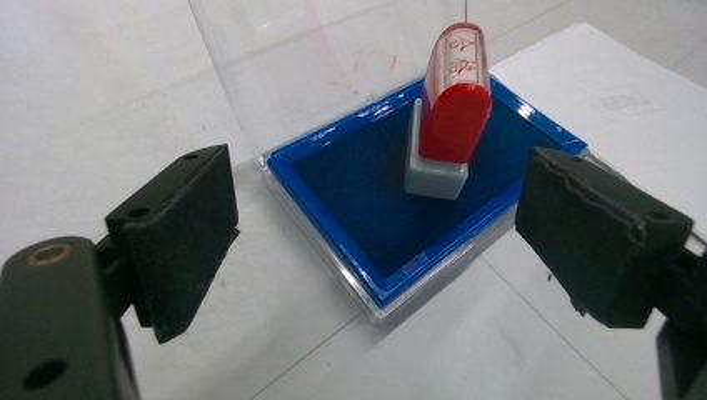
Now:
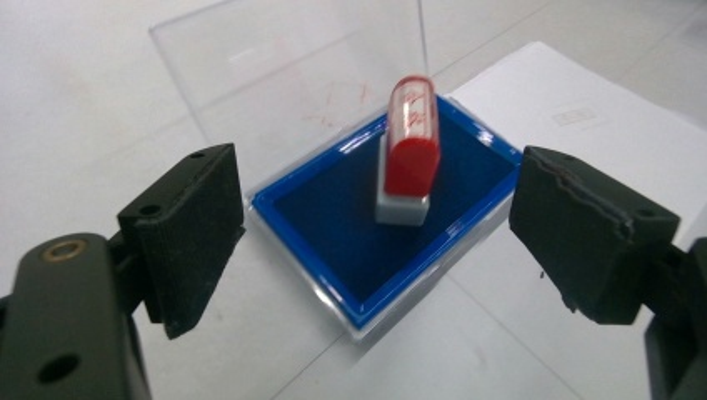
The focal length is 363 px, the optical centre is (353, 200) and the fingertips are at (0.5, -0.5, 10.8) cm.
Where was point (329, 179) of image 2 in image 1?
[353, 144]
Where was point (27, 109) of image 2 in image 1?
[34, 55]
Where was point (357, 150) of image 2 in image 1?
[386, 117]
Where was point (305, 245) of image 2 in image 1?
[325, 211]
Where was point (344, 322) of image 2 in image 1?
[364, 298]
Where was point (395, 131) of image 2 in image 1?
[439, 82]
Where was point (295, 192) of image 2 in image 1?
[316, 155]
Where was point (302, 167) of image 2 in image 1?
[325, 129]
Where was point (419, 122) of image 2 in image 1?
[469, 69]
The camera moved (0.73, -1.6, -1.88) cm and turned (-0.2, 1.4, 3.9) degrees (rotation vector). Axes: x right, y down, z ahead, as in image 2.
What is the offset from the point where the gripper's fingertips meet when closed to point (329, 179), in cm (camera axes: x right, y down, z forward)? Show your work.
Match in image 1: (353, 144)
Lens distortion: small
Without the rotation = (353, 144) rotated by (0.2, -1.4, -3.9) degrees = (340, 143)
Parallax in y = 143 - 179 = -36 px
Pixels from centre = 143 - 200 = -57 px
Depth = (focal length * move down - pixels from centre * move ahead) / parallax = (363 * (-1.6) - (-57) * (-1.88)) / (-36) = (-580.8 - 107.16) / (-36) = -687.96 / (-36) = 19.1 cm
Right of the camera = (x - centre x) * depth / focal length = (329 - 353) * 19.1 / 363 = -1.3 cm
Down from the camera = (y - centre y) * depth / focal length = (179 - 200) * 19.1 / 363 = -1.1 cm
Offset = (right, down, depth) - fingertips = (-1.3, -1.1, 19.1) - (0.5, -0.5, 10.8) = (-1.8, -0.6, 8.3) cm
Would the fingertips close on that exact spot? no
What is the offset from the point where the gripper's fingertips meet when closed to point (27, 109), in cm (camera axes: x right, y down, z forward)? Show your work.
Match in image 1: (34, 55)
Lens distortion: small
Without the rotation = (34, 55) rotated by (0.2, -1.4, -3.9) degrees = (8, 73)
Parallax in y = 73 - 109 = -36 px
Pixels from centre = 73 - 200 = -127 px
Depth = (focal length * move down - pixels from centre * move ahead) / parallax = (363 * (-1.6) - (-127) * (-1.88)) / (-36) = (-580.8 - 238.76) / (-36) = -819.56 / (-36) = 22.8 cm
Right of the camera ~ -20.7 cm
Down from the camera ~ -5.8 cm
Offset = (right, down, depth) - fingertips = (-20.7, -5.8, 22.8) - (0.5, -0.5, 10.8) = (-21.2, -5.3, 12.0) cm
Would the fingertips close on that exact spot? no
